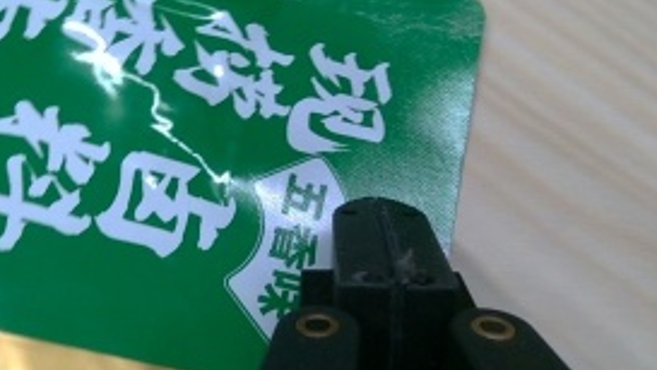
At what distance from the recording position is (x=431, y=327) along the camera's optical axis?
0.248 ft

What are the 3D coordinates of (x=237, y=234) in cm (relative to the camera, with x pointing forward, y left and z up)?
(12.9, 2.3, -1.2)

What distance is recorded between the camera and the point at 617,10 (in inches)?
6.37

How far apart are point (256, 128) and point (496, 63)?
7.2cm

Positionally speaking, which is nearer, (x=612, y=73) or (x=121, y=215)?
(x=121, y=215)

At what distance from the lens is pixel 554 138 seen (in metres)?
0.15

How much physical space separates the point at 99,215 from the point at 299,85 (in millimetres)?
62

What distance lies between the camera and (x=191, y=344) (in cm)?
11.9

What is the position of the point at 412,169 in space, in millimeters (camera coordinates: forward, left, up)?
(139, -22, 4)

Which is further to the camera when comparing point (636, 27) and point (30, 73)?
point (636, 27)

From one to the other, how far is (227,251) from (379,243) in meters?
0.05

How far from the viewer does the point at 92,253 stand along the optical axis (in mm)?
124

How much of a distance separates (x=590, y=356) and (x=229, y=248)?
92 millimetres

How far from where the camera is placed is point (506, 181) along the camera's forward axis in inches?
5.53

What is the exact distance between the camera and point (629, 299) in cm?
13.2

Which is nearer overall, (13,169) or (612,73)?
(13,169)

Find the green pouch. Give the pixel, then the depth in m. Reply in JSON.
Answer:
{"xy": [111, 130], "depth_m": 0.134}

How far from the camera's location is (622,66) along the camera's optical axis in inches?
6.11
